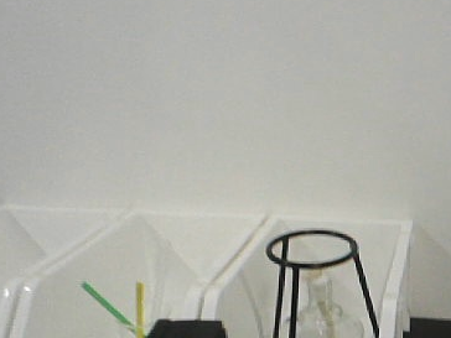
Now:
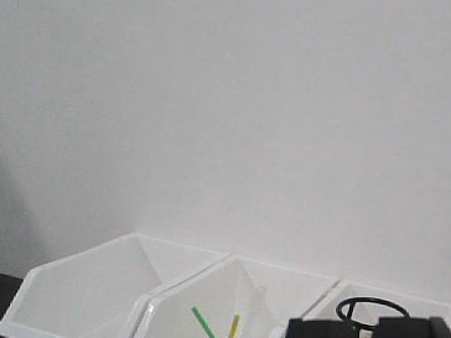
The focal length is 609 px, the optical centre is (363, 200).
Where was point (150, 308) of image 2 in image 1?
[26, 295]
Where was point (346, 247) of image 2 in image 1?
[267, 177]
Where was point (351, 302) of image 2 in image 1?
[283, 240]
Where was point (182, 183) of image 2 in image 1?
[49, 134]
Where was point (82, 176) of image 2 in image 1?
out of view
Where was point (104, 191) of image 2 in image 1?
out of view
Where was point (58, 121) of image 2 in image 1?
out of view
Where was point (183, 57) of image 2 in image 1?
out of view
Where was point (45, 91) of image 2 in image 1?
out of view
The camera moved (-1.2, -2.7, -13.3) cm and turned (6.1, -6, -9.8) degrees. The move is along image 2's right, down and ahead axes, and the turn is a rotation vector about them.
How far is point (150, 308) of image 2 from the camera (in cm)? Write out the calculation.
Match in image 1: (26, 295)
Lens distortion: small
With the camera's turn undone = (26, 295) rotated by (-6.1, 6, 9.8) degrees = (84, 304)
Parallax in x = 84 - 150 = -66 px
Pixels from centre = 84 - 363 = -279 px
Depth = (focal length * move right - pixels from centre * move ahead) / parallax = (609 * (-1.2) - (-279) * (-13.3)) / (-66) = (-730.8 - 3710.7) / (-66) = -4441.5 / (-66) = 67.3 cm
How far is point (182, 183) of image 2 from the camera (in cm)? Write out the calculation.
Match in image 1: (49, 134)
Lens distortion: small
With the camera's turn undone = (49, 134) rotated by (-6.1, 6, 9.8) degrees = (138, 156)
Parallax in x = 138 - 182 = -44 px
Pixels from centre = 138 - 363 = -225 px
Depth = (focal length * move right - pixels from centre * move ahead) / parallax = (609 * (-1.2) - (-225) * (-13.3)) / (-44) = (-730.8 - 2992.5) / (-44) = -3723.3 / (-44) = 84.6 cm
